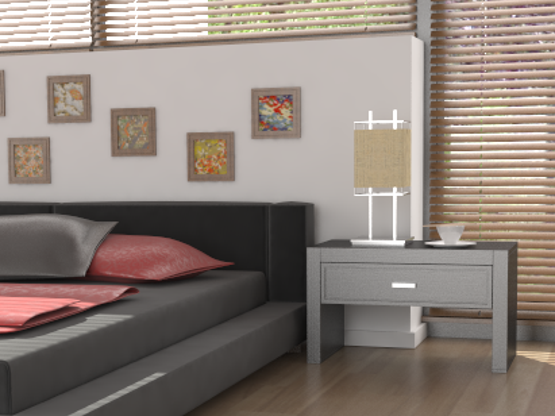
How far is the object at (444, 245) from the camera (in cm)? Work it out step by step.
Edges: (425, 244), (476, 244)
Actual span ≈ 18.2 cm
Span in the image = 476 - 425 = 51 px
Focal length ≈ 1200 px
Depth = focal length × actual span / span in the image = 1200 × 18.2 / 51 = 428.2 cm
